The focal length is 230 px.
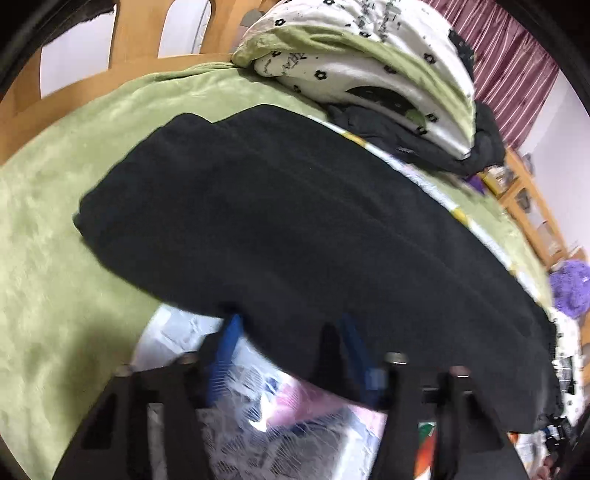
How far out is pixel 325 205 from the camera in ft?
0.549

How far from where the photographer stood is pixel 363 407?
10.8cm

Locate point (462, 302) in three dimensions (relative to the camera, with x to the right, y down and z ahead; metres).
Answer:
(0.164, 0.044, 0.169)

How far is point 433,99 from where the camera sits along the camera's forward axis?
0.302m

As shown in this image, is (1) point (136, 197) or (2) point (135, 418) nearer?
(2) point (135, 418)

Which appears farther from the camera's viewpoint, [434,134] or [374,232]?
[434,134]

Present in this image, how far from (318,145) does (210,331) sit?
0.760 ft

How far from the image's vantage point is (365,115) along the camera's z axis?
1.203 ft

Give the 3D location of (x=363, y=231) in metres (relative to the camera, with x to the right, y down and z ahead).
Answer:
(0.056, -0.020, 0.168)

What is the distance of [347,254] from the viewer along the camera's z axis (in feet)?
0.494

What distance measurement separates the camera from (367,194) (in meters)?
0.223

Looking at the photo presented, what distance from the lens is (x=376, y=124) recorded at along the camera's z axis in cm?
36.3

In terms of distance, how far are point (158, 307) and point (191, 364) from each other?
0.049 m

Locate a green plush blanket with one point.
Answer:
(55, 221)

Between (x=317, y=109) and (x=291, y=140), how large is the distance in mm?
252

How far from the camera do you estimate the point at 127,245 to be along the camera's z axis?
0.105m

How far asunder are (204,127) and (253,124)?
0.104m
